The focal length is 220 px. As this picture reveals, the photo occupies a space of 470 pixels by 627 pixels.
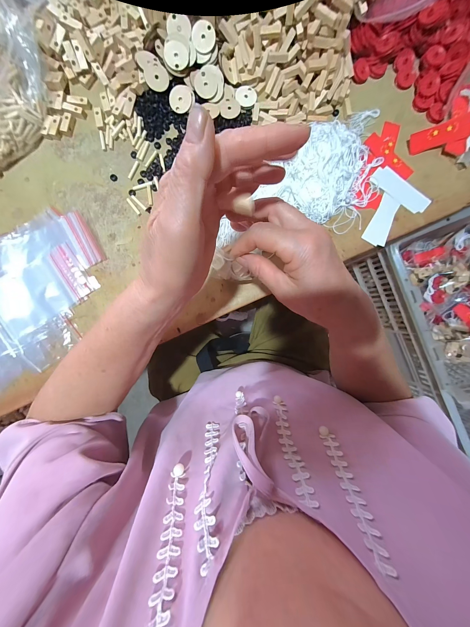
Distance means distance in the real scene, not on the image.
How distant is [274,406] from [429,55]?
22.68 inches

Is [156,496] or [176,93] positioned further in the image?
[176,93]

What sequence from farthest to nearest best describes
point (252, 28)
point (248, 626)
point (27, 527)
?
point (252, 28)
point (27, 527)
point (248, 626)

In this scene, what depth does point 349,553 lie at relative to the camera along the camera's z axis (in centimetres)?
14.0

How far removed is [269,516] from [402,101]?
577 mm

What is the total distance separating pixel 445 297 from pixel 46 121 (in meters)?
0.796

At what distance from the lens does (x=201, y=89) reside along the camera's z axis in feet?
1.073

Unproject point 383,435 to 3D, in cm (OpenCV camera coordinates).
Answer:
(15.3, 12.6, 22.3)

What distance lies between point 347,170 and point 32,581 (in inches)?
19.90

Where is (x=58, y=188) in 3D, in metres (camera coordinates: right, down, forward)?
(-0.274, -0.193, 0.336)

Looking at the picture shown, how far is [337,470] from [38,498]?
255 mm

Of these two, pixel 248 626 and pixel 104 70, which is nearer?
pixel 248 626

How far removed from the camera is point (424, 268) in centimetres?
47.9

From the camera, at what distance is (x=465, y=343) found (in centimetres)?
47.4

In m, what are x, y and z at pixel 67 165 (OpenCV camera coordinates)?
(-0.260, -0.229, 0.337)

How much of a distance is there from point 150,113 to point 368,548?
54.9 centimetres

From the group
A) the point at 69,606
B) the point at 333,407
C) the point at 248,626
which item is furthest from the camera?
the point at 333,407

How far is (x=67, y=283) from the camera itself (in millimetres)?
323

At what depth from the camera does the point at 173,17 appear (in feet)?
1.001

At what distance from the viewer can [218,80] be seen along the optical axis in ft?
1.080

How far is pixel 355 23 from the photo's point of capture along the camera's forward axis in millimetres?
320

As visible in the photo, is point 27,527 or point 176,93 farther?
point 176,93

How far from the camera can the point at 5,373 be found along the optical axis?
1.042 feet
